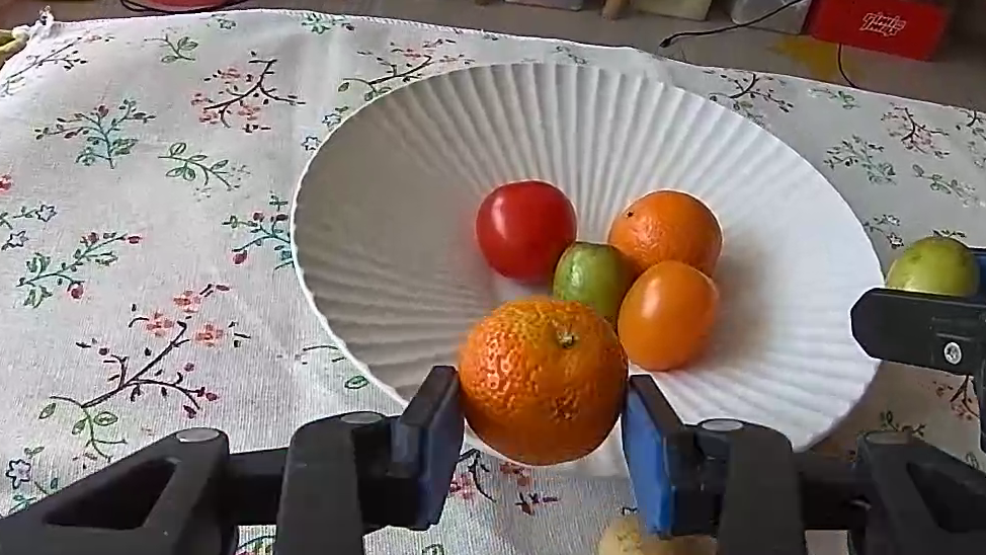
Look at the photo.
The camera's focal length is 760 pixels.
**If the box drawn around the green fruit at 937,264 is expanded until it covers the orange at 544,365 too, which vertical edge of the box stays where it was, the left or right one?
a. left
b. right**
b

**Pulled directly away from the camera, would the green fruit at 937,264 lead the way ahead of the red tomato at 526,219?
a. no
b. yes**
a

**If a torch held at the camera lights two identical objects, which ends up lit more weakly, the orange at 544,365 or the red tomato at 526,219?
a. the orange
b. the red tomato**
b

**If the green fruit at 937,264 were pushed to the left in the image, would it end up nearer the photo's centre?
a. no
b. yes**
b

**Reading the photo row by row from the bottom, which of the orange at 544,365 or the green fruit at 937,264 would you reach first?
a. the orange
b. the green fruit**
a

